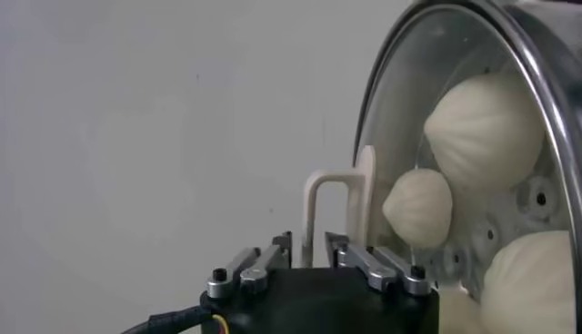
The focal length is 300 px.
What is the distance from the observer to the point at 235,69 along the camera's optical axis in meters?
0.499

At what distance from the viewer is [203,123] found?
513mm

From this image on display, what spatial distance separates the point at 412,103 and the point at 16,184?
0.671m

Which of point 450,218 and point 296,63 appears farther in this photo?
point 296,63

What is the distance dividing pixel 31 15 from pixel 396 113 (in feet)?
2.015

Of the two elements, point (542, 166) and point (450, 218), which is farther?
point (450, 218)

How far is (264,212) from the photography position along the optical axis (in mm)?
534

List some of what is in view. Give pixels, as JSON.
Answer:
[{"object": "round glass lid", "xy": [391, 118]}]

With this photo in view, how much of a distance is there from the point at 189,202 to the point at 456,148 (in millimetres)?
457

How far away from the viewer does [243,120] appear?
0.511m

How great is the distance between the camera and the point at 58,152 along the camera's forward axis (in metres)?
0.526

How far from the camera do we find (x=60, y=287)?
0.559 m

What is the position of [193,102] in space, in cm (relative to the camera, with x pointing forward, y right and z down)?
(50.8, -17.2, -11.6)

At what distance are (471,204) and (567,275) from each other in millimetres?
112

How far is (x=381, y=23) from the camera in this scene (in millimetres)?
493

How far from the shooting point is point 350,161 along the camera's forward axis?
0.520 meters

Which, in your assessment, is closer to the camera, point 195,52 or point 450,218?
point 450,218

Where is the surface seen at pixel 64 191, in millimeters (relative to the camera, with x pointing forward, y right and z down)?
(536, -416, 38)
